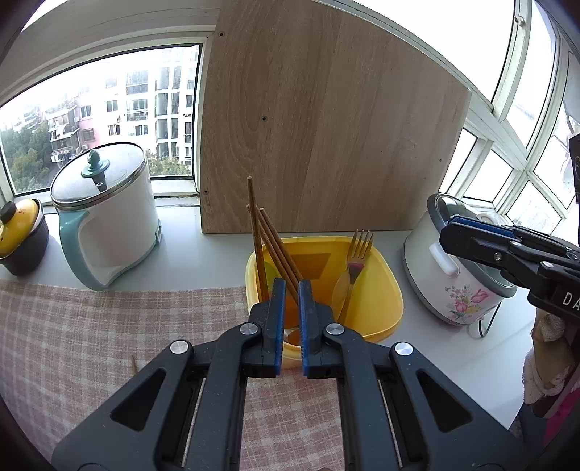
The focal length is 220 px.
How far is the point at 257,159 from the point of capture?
1.074ft

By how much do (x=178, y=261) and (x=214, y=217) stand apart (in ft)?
0.323

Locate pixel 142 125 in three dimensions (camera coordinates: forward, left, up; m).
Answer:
(0.334, 0.293, 0.205)

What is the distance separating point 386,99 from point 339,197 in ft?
0.669

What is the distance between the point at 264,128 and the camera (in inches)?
11.85

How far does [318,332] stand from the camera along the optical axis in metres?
0.077

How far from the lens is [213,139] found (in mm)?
290

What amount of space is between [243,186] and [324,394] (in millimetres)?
329

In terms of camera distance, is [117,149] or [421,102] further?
[421,102]

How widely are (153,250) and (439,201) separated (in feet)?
1.798

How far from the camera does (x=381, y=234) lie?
49.7 centimetres

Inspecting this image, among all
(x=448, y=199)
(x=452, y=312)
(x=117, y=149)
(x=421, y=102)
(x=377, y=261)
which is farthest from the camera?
(x=448, y=199)

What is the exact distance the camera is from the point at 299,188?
37.9cm

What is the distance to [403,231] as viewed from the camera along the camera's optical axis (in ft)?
1.736

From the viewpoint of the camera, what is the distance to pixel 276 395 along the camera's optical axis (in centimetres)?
21.8

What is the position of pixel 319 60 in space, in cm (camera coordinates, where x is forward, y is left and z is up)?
(25.3, -4.1, 24.4)

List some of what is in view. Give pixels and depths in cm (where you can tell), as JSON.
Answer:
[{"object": "wooden board", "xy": [326, 126], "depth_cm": 32.3}, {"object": "yellow-lidded dark pot", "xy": [21, 236]}, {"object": "flowered rice cooker", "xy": [452, 275], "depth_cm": 27.4}, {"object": "spoon", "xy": [339, 286], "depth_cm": 25.4}, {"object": "yellow plastic tub", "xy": [384, 286], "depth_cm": 21.7}, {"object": "gold fork", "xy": [357, 261], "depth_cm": 24.2}]

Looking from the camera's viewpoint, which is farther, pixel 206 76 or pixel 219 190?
pixel 219 190
